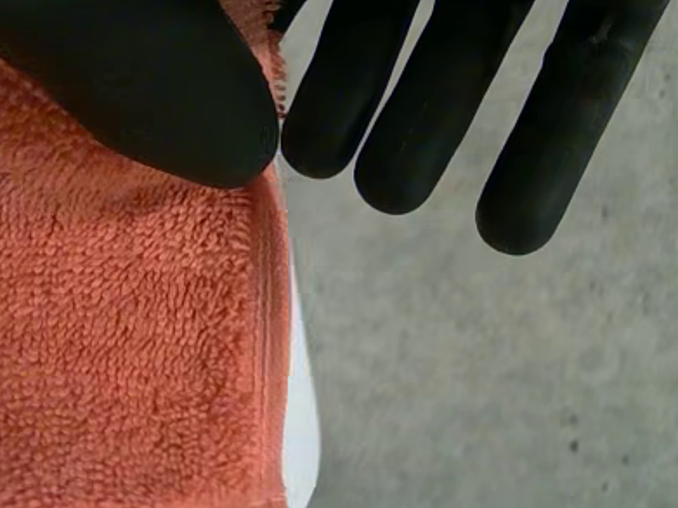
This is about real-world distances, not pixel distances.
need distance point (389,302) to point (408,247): ~50 millimetres
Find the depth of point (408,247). 553 millimetres.
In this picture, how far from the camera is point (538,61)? Roughly 501 millimetres from the viewpoint.
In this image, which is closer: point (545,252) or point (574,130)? Point (574,130) is closest.
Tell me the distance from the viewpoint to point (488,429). The camera is 575 millimetres from point (488,429).
